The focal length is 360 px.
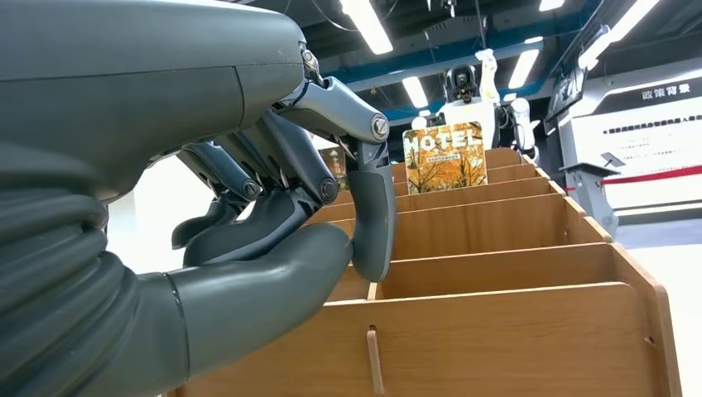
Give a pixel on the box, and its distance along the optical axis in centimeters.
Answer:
(513,239), 18.3 centimeters

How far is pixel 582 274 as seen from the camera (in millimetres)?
136
